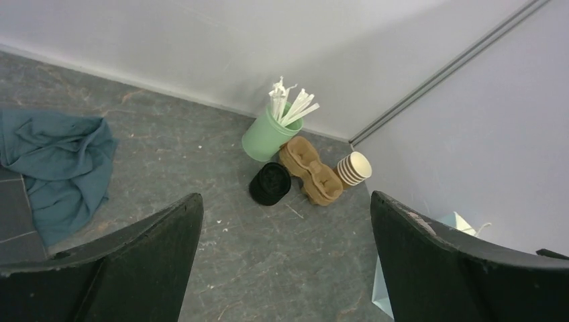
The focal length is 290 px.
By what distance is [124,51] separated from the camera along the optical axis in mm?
670

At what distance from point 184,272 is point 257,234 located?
605 mm

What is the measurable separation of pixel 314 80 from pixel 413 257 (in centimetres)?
83.1

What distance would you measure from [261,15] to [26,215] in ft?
1.920

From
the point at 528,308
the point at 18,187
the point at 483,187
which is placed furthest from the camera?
the point at 483,187

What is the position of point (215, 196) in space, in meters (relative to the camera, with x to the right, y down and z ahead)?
(-0.178, 0.084, 0.696)

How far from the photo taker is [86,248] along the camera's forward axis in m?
0.082

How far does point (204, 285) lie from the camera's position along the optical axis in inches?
22.83

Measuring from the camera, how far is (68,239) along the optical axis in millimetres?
490

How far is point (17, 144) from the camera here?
1.474ft

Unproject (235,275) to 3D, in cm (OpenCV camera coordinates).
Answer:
(-11.7, 24.5, 62.6)

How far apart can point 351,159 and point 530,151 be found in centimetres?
45.4

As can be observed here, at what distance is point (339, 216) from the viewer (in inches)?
36.13

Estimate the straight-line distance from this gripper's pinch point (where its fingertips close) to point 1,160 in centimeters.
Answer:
50.8

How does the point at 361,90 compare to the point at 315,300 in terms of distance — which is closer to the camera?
the point at 315,300

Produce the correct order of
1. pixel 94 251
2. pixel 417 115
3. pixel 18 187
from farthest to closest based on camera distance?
pixel 417 115 > pixel 18 187 > pixel 94 251

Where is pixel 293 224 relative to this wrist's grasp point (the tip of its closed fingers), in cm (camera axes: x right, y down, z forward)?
(1.4, 15.2, 64.5)

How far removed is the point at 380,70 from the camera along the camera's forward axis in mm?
904

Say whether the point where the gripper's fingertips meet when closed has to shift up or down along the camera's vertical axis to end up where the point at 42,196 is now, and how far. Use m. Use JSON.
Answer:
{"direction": "down", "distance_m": 0.037}

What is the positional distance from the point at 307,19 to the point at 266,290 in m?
0.646

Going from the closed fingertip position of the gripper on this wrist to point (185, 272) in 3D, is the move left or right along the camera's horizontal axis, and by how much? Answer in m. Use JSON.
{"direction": "left", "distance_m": 0.042}

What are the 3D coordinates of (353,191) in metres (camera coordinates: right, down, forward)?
(0.226, 0.104, 1.026)

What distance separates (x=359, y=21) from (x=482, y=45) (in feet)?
1.381

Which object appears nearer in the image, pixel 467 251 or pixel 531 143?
pixel 467 251

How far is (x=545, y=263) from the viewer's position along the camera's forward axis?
0.061m

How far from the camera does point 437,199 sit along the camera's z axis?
0.913 meters

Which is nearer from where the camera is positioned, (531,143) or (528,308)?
(528,308)
